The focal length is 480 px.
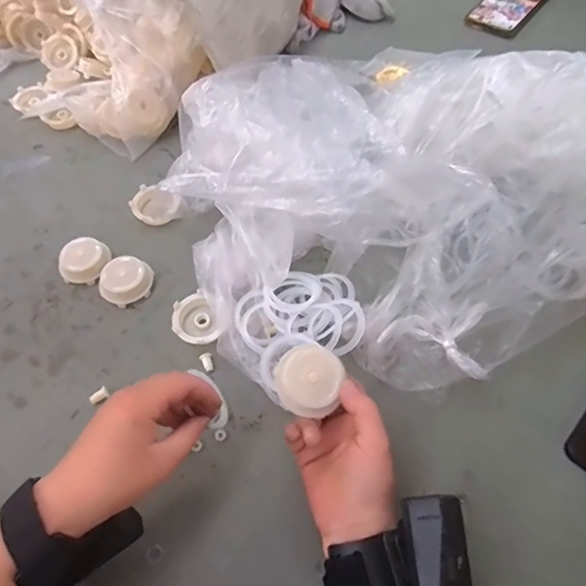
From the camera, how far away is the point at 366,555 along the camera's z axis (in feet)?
1.023

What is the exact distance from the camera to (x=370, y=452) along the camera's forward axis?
1.100 ft

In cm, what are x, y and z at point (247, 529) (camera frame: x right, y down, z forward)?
(-3.6, 18.3, 37.6)

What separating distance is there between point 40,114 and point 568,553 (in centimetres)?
73.8

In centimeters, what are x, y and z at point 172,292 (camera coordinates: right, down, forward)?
(-12.6, -0.1, 49.2)

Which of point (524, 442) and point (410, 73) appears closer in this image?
point (524, 442)

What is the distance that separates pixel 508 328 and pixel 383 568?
8.71 inches

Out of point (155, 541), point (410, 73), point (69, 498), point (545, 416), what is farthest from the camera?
point (410, 73)

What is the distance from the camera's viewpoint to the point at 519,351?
0.424m

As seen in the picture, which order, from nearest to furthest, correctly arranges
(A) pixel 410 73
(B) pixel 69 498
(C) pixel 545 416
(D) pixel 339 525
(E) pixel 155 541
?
1. (B) pixel 69 498
2. (D) pixel 339 525
3. (E) pixel 155 541
4. (C) pixel 545 416
5. (A) pixel 410 73

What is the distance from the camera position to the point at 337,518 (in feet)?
1.092

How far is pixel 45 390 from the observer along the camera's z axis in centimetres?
43.6

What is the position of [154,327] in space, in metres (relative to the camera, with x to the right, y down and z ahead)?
(-0.138, 0.033, 0.468)

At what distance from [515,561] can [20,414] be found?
418 mm

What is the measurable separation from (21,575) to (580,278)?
50.4 centimetres

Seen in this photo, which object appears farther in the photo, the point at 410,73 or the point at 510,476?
the point at 410,73

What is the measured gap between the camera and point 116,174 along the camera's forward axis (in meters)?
0.570

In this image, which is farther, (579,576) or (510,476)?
(510,476)

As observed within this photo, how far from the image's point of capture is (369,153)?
39.4 centimetres

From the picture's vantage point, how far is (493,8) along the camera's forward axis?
737 millimetres

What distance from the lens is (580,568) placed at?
1.156 ft

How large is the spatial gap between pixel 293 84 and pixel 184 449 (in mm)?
344

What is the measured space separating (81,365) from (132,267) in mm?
106
